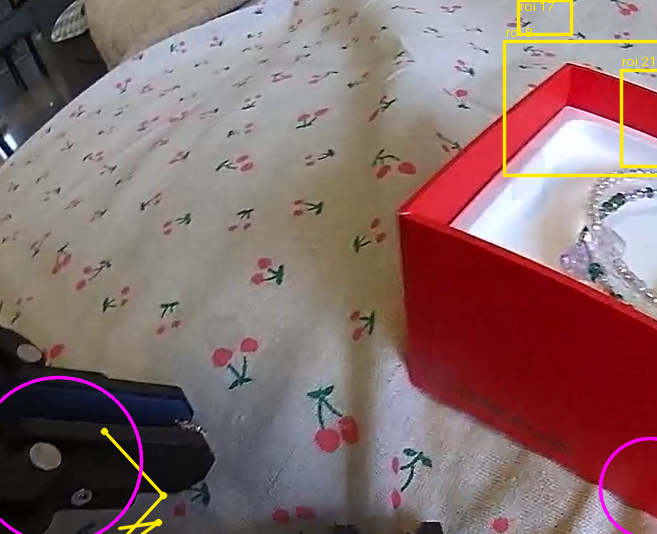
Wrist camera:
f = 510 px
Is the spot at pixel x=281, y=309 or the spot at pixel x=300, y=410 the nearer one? The spot at pixel x=300, y=410.
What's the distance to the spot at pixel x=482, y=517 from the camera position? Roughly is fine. 10 cm.
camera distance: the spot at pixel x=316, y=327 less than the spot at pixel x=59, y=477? No.
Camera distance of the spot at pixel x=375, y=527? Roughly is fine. 11 cm.
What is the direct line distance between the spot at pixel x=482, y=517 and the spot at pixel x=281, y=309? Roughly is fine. 8 cm.
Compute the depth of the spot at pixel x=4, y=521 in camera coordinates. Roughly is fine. 7 cm.
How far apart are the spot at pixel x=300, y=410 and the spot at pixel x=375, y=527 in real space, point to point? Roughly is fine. 4 cm.
